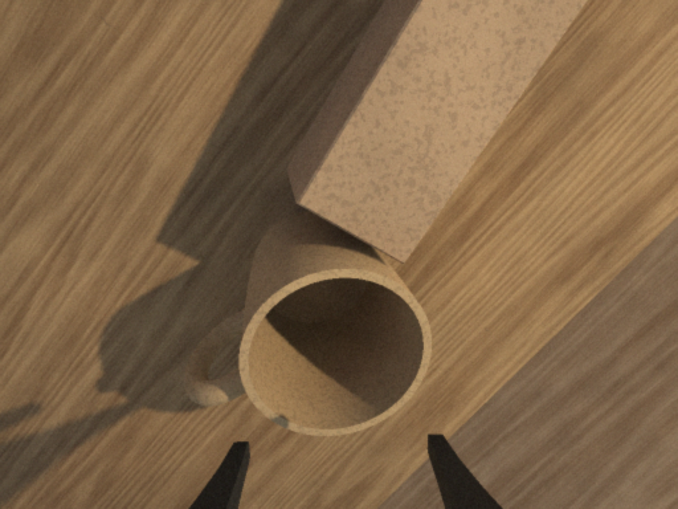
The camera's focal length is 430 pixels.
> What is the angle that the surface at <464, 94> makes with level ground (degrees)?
0°
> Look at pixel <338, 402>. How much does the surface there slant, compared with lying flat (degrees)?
89°
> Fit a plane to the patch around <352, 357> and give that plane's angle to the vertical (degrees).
2°
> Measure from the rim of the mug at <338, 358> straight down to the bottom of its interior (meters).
0.078 metres
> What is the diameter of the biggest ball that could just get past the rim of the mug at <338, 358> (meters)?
0.064 metres
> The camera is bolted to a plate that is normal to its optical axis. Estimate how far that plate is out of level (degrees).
23°
